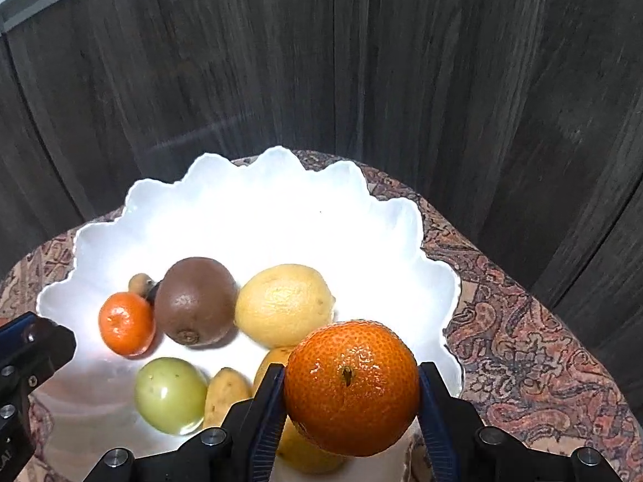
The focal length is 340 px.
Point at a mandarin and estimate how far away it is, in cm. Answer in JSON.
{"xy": [353, 376], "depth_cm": 9.5}
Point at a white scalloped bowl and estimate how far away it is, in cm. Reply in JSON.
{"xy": [270, 211], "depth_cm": 27.0}
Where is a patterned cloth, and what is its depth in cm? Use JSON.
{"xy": [534, 383], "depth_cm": 21.1}
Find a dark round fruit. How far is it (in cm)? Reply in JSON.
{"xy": [196, 296], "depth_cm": 19.6}
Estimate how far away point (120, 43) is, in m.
0.24
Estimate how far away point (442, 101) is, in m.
0.32
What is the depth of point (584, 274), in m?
0.25
